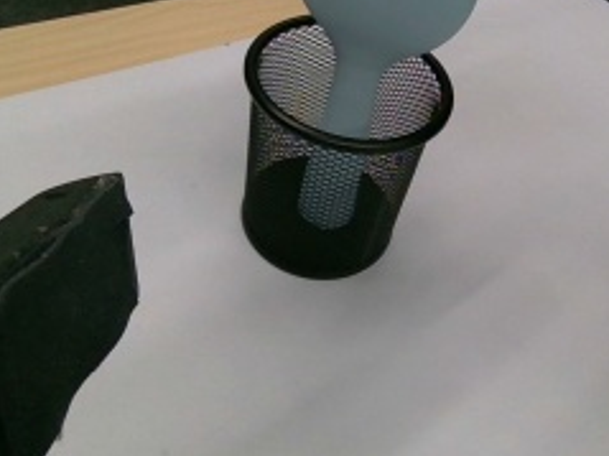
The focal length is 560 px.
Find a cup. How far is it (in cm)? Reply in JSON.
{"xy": [327, 179], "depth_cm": 22.9}
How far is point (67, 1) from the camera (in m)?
1.444
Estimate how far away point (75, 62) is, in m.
0.380
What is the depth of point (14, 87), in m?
0.354
